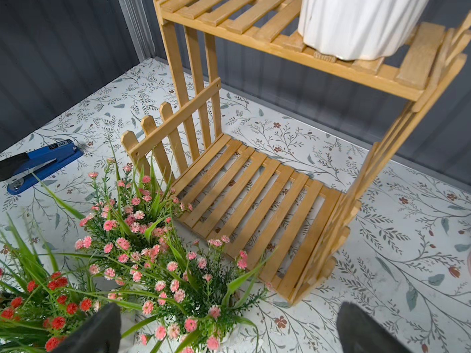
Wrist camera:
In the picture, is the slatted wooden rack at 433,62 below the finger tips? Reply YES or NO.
NO
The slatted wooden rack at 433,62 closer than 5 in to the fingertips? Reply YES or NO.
NO
